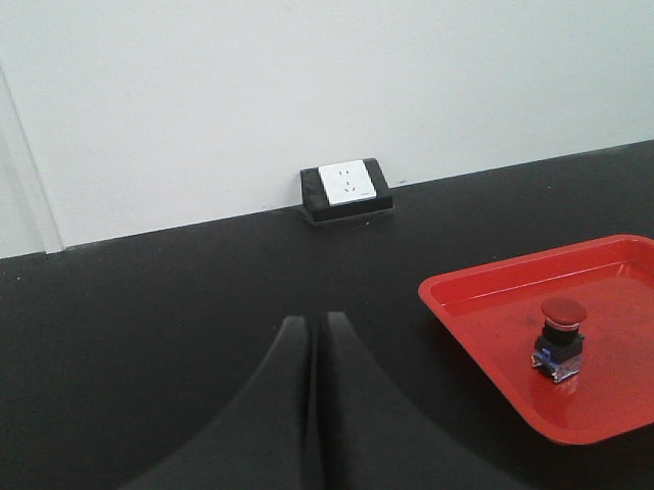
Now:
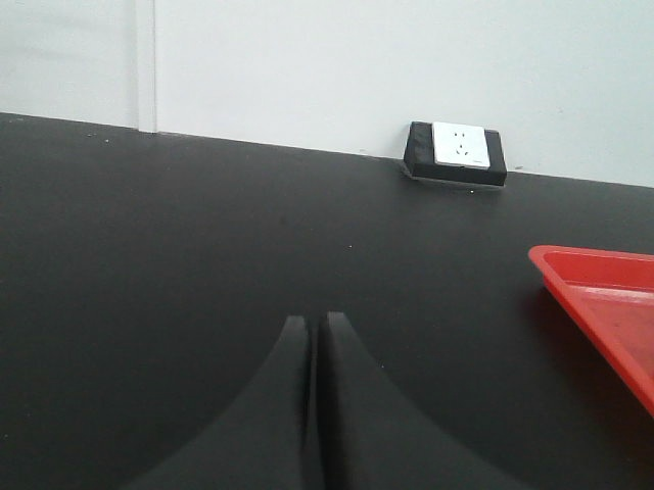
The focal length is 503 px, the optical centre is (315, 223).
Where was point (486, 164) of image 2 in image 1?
[373, 194]
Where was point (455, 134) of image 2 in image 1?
[340, 173]
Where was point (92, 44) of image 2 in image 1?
out of view
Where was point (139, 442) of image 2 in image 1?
out of view
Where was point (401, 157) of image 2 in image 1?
[300, 202]
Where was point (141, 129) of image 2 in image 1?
[48, 251]
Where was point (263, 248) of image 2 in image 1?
[195, 358]
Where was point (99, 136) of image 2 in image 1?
[9, 273]
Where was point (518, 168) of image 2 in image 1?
[402, 182]
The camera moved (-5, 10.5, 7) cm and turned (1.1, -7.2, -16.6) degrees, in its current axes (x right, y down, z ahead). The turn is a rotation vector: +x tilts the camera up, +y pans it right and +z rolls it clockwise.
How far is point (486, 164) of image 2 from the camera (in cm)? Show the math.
Same point in image 1: (373, 194)
Lens distortion: small
With the camera's turn undone = (373, 194) rotated by (-1.1, 7.2, 16.6) degrees = (442, 230)
Shift in y = 230 - 164 = 66 px
Pixels from centre = 230 - 223 = 7 px
Depth = (focal length * move down - pixels from centre * move ahead) / shift = (503 * 10.5 - 7 * 7) / 66 = (5281.5 - 49) / 66 = 5232.5 / 66 = 79.3 cm
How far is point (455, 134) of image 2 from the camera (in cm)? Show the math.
Same point in image 1: (340, 173)
Lens distortion: small
With the camera's turn undone = (340, 173) rotated by (-1.1, 7.2, 16.6) degrees = (415, 200)
Shift in y = 200 - 134 = 66 px
Pixels from centre = 200 - 223 = -23 px
Depth = (focal length * move down - pixels from centre * move ahead) / shift = (503 * 10.5 - (-23) * 7) / 66 = (5281.5 - (-161)) / 66 = 5442.5 / 66 = 82.5 cm
